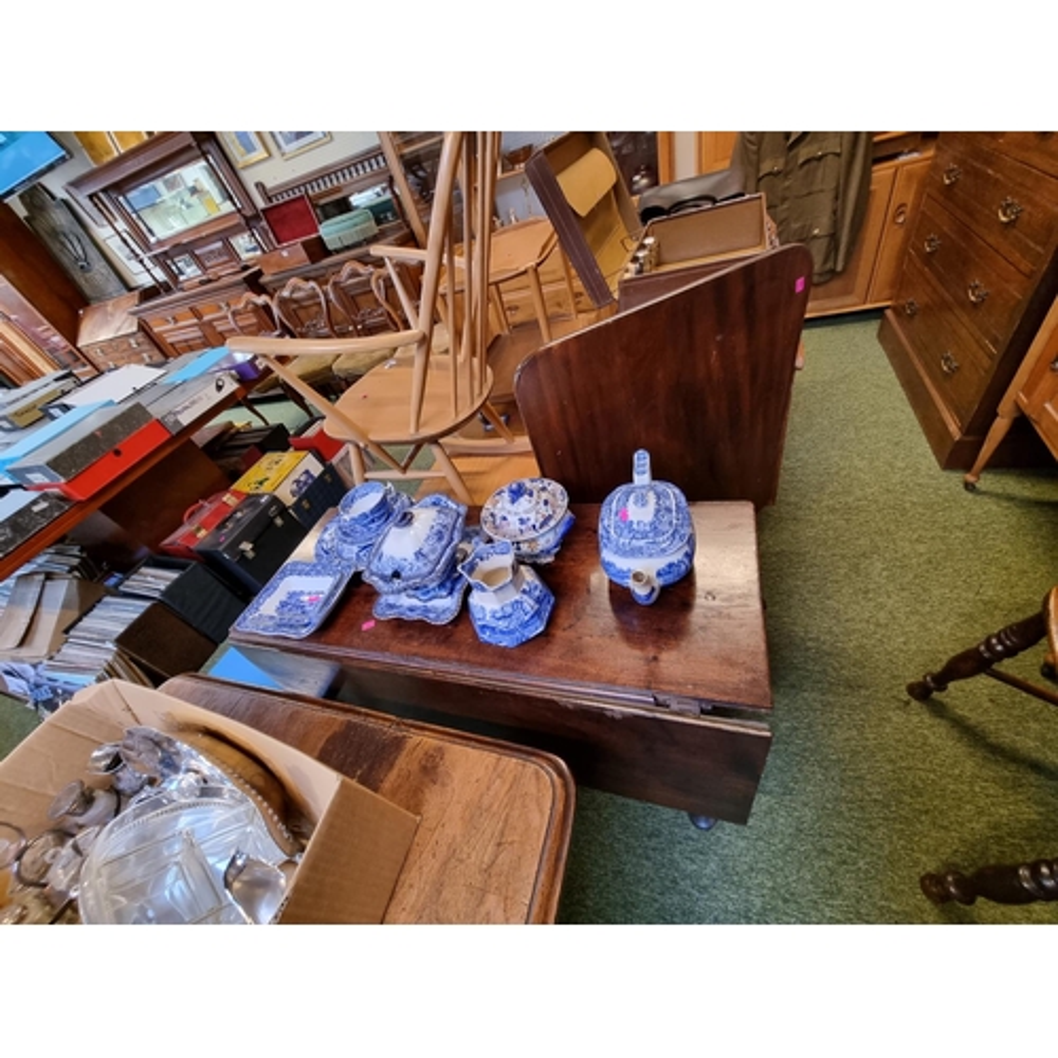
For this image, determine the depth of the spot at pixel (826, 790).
0.808 metres

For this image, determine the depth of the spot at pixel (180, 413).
1.312 metres

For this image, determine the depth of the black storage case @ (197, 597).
1.280 metres

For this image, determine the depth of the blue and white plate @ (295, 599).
0.790 metres

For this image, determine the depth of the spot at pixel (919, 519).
1.119 metres

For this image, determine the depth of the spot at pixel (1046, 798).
0.753 metres

